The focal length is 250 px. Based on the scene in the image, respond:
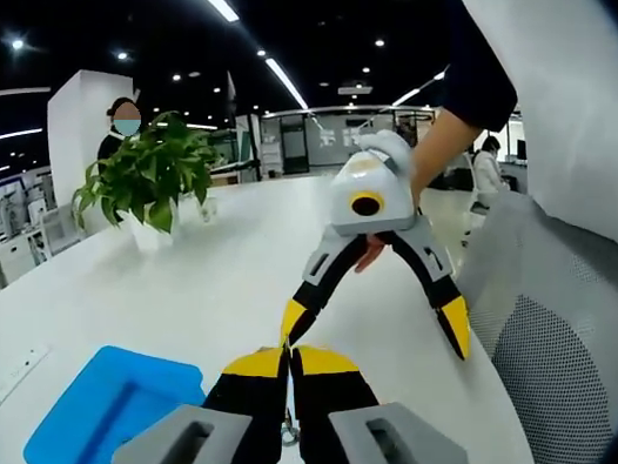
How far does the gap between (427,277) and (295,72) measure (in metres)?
5.108

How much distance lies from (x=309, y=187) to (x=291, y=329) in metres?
1.095

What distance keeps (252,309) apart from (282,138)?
5.510 m

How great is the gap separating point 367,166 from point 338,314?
0.624 feet

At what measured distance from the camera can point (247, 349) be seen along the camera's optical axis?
0.247m

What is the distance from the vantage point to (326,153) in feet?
17.905

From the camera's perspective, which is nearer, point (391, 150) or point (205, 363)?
point (391, 150)

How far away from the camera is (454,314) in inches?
6.58

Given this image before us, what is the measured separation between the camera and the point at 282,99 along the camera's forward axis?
505.7 centimetres

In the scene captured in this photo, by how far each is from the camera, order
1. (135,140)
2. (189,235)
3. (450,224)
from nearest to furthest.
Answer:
(135,140), (189,235), (450,224)

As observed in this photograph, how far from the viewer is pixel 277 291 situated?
0.363 meters

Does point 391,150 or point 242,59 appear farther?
point 242,59

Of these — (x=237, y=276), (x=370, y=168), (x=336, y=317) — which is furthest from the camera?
(x=237, y=276)

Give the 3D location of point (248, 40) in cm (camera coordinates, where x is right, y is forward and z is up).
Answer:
(-82.2, 278.8, 285.0)

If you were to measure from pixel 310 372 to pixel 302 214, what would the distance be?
27.49 inches

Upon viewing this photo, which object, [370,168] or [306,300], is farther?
[306,300]

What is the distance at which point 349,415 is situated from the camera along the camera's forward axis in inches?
2.10

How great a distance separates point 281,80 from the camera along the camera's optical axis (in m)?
4.342

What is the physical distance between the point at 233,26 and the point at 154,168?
331.6cm

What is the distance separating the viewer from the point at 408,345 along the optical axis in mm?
232

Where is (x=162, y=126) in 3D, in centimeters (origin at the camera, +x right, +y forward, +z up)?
(-36.2, 50.4, 27.0)

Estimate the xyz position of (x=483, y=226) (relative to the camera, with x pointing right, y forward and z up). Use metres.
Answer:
(0.241, 0.280, 0.009)

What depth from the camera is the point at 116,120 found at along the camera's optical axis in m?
0.995
